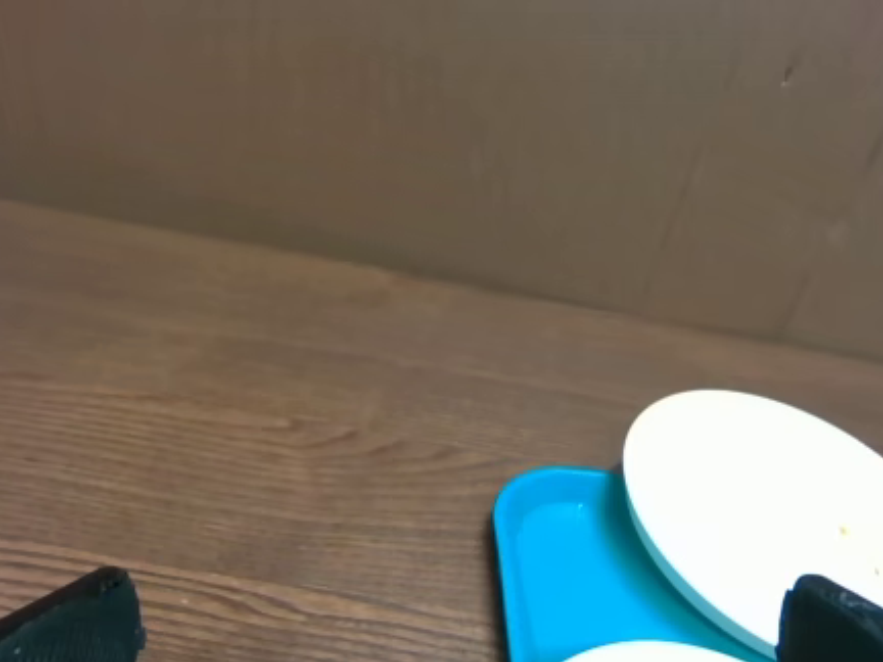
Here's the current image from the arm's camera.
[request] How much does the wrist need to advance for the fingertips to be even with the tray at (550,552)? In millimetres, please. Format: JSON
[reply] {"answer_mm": 191}
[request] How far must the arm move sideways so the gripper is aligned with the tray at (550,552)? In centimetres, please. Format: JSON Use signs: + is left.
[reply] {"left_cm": -4.6}
